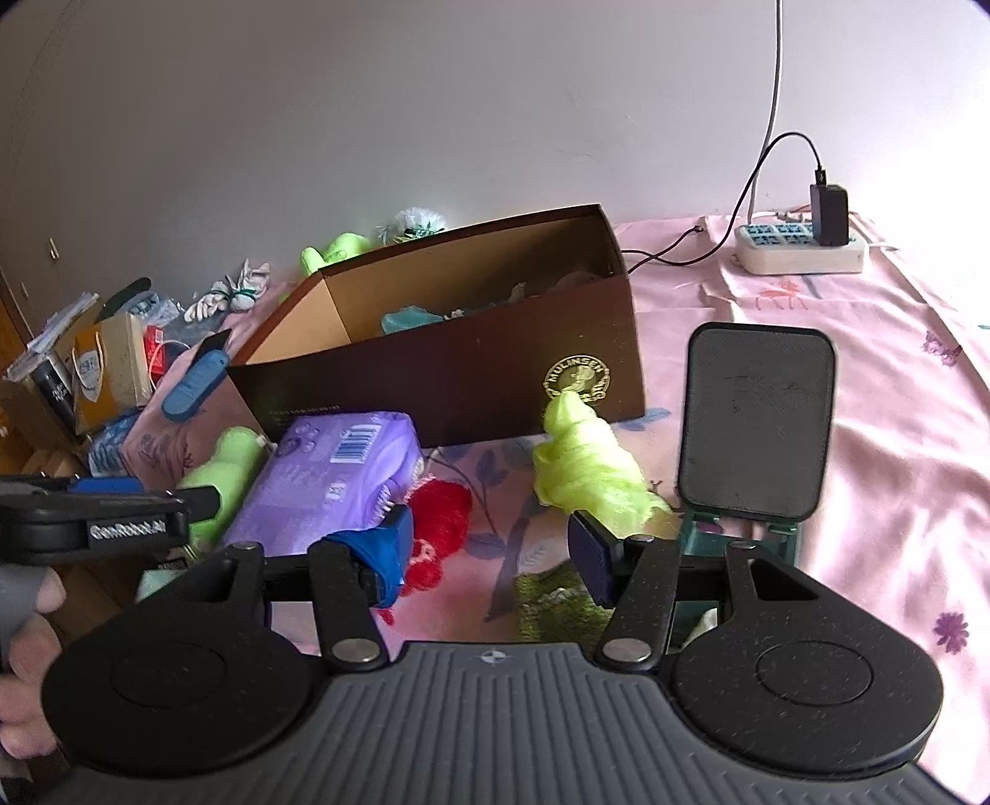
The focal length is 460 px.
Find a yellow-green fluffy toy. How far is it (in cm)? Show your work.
Position in the image: (582, 468)
Edge pixels: (545, 505), (621, 447)
Apparent span = √((621 - 545)² + (505 - 447)²) = 96 px
Physical span ≈ 5.4 cm
Distance from the camera = focal length × physical span / apparent span = 460 × 5.4 / 96 = 25.9 cm
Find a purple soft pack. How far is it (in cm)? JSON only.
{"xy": [335, 474], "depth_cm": 27.1}
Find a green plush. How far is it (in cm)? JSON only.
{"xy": [348, 244], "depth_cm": 75.0}
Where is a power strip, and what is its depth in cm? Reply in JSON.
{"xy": [765, 247], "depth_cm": 43.8}
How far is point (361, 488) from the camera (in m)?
0.261
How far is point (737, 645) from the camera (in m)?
0.053
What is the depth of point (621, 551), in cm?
9.5
